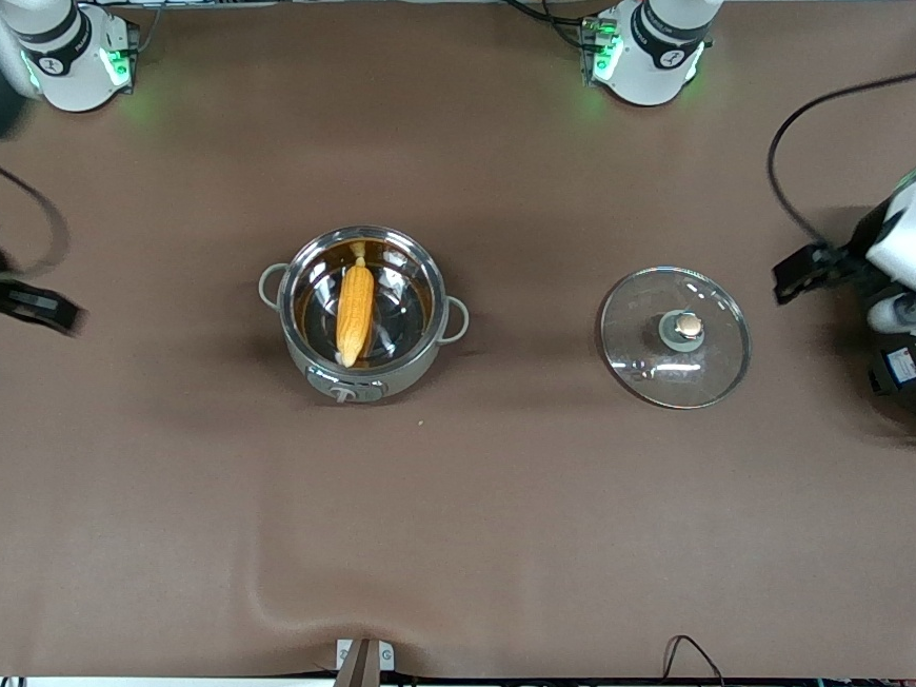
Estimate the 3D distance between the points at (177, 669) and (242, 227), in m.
0.682
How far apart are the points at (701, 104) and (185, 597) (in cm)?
119.5
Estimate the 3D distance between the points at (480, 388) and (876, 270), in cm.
55.6
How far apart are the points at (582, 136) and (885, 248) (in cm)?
75.1
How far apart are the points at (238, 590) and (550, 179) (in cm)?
84.0
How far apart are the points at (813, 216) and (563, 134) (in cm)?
43.8
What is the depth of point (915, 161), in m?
1.212
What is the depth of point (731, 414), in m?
1.062
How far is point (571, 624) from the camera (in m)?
0.967
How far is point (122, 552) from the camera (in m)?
1.012
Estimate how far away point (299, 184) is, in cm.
121.4
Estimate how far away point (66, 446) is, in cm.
106.7
